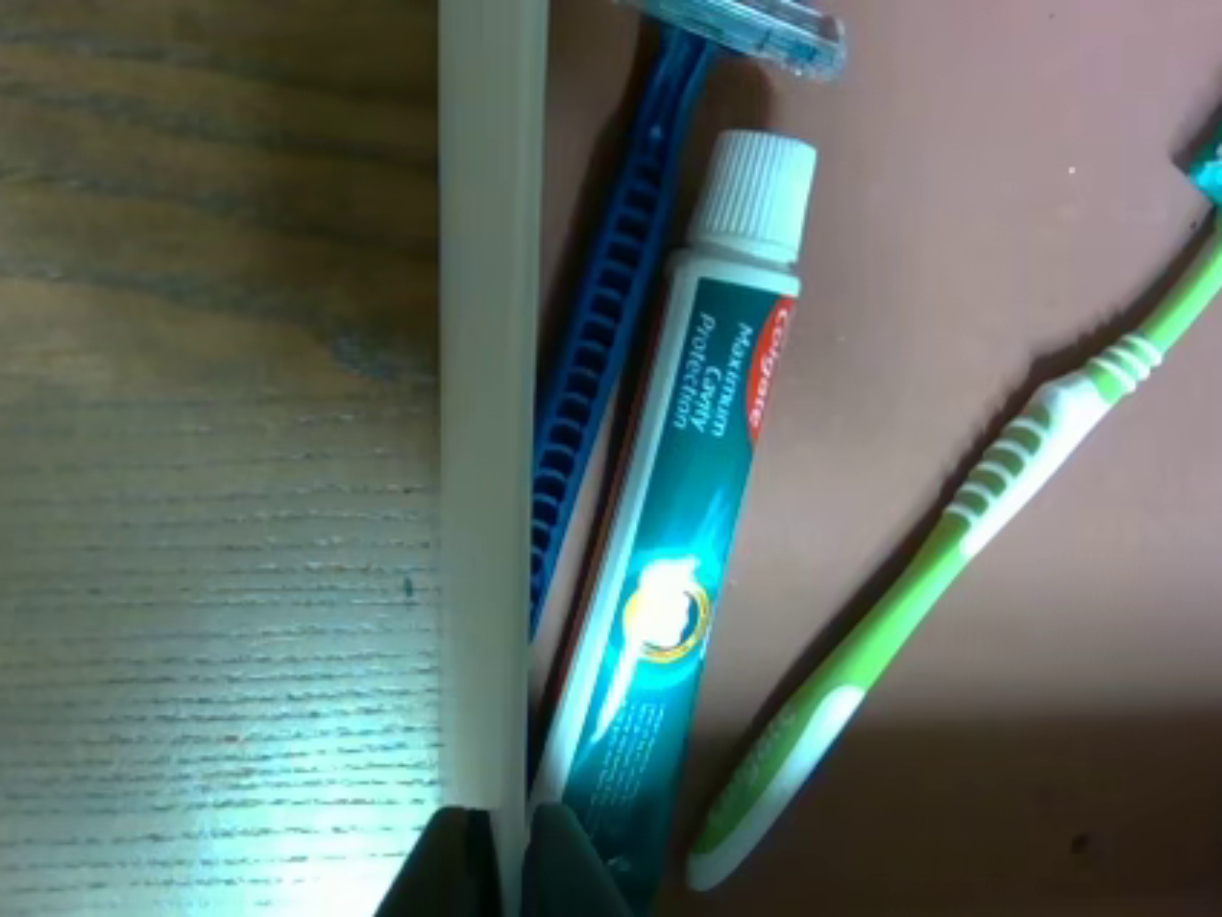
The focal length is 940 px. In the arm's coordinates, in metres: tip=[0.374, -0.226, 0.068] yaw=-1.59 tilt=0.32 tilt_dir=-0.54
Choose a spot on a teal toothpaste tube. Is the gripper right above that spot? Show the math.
Teal toothpaste tube: pixel (687, 520)
Going straight down, the gripper lands at: (409, 630)
Gap right in the picture: about 0.042 m
Gap up in the picture: about 0.024 m
Picture right, in the arm's axes = (cos(yaw), sin(yaw)) = (cos(-1.59), sin(-1.59)) = (-0.019, -1.000)
Picture up, in the arm's axes = (-sin(yaw), cos(yaw)) = (1.000, -0.019)
Move = gap right * picture right + gap up * picture up = 0.042 * (-0.019, -1.000) + 0.024 * (1.000, -0.019) = (0.023, -0.042) m
Target = tip + move = (0.374, -0.226) + (0.023, -0.042) = (0.397, -0.268) m
Length of the move = sqrt(0.023^2 + (-0.042)^2) = 0.048 m
Lined up (within 0.02 m)? 0.048 >= 0.02, so no
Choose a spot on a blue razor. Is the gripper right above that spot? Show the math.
Blue razor: pixel (626, 246)
Going straight down, the gripper lands at: (409, 630)
Gap right in the picture: about 0.034 m
Gap up in the picture: about 0.067 m
Picture right, in the arm's axes = (cos(yaw), sin(yaw)) = (cos(-1.59), sin(-1.59)) = (-0.019, -1.000)
Picture up, in the arm's axes = (-sin(yaw), cos(yaw)) = (1.000, -0.019)
Move = gap right * picture right + gap up * picture up = 0.034 * (-0.019, -1.000) + 0.067 * (1.000, -0.019) = (0.066, -0.035) m
Target = tip + move = (0.374, -0.226) + (0.066, -0.035) = (0.440, -0.261) m
Length of the move = sqrt(0.066^2 + (-0.035)^2) = 0.075 m
Lined up (within 0.02 m)? 0.075 >= 0.02, so no
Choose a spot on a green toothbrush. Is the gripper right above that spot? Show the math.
Green toothbrush: pixel (995, 494)
Going straight down, the gripper lands at: (409, 630)
Gap right in the picture: about 0.106 m
Gap up in the picture: about 0.025 m
Picture right, in the arm's axes = (cos(yaw), sin(yaw)) = (cos(-1.59), sin(-1.59)) = (-0.019, -1.000)
Picture up, in the arm's axes = (-sin(yaw), cos(yaw)) = (1.000, -0.019)
Move = gap right * picture right + gap up * picture up = 0.106 * (-0.019, -1.000) + 0.025 * (1.000, -0.019) = (0.023, -0.106) m
Target = tip + move = (0.374, -0.226) + (0.023, -0.106) = (0.397, -0.332) m
Length of the move = sqrt(0.023^2 + (-0.106)^2) = 0.108 m
Lined up (within 0.02 m)? 0.108 >= 0.02, so no
